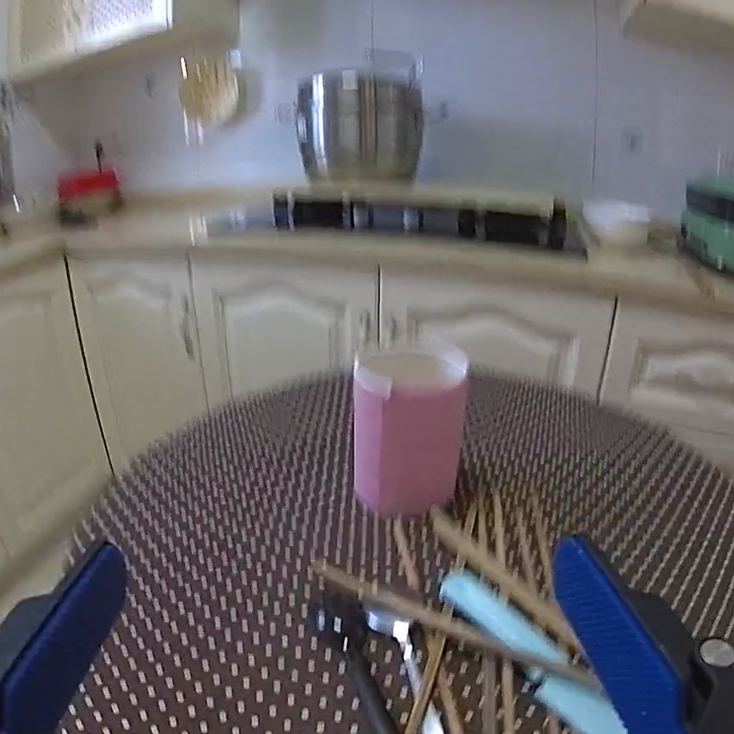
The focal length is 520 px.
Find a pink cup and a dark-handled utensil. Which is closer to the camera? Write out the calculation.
Pink cup: at (406, 391), depth ~ 33.0 cm
Dark-handled utensil: at (335, 618), depth ~ 29.5 cm
Depths: 29.5 < 33.0
Closer: dark-handled utensil
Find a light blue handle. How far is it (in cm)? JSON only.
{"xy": [585, 709], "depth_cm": 21.3}
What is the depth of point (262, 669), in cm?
26.2
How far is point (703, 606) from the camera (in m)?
0.269
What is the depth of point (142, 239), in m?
1.056
